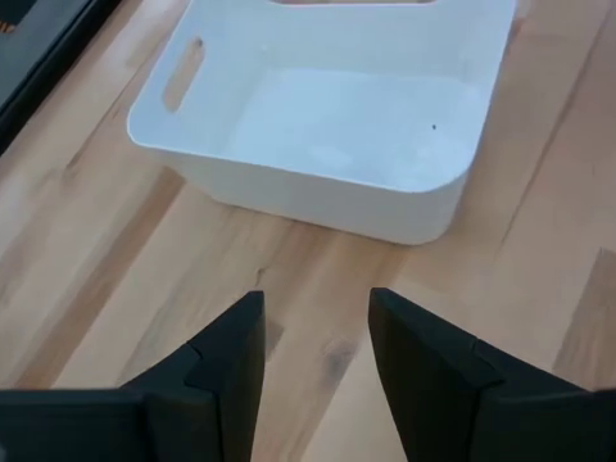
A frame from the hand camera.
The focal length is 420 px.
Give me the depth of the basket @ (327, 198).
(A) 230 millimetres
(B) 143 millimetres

A

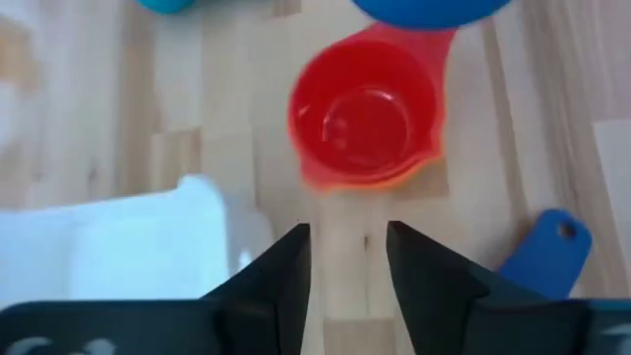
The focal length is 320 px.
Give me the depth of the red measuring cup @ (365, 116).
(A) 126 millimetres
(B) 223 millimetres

B

